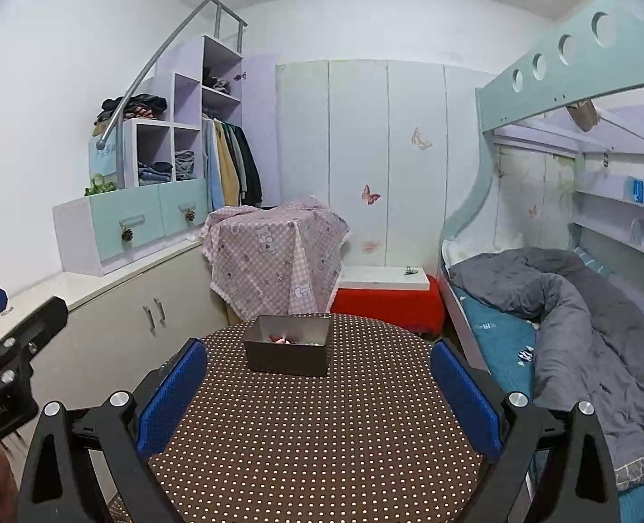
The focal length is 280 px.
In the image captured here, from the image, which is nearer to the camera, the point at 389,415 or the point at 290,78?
the point at 389,415

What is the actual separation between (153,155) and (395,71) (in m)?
1.547

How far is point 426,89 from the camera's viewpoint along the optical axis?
1500 mm

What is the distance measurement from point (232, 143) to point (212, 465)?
1.614 m

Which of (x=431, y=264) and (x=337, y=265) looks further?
(x=431, y=264)

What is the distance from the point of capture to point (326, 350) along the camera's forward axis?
0.431 m

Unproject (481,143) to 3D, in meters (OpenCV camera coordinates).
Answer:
(1.057, -0.776, 1.515)

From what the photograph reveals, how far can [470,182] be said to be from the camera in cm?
162.8

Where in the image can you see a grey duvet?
(568, 312)

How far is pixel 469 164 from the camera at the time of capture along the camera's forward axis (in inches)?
62.76

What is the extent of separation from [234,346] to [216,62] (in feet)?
6.104

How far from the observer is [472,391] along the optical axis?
2.88 inches

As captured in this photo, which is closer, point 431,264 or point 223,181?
point 223,181

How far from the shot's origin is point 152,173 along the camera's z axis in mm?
990

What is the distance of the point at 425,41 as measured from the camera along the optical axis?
138.2 centimetres

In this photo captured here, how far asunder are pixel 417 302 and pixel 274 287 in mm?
855

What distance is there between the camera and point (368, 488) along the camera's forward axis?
23.9 cm

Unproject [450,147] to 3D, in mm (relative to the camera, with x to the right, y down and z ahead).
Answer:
(840, -742, 1592)
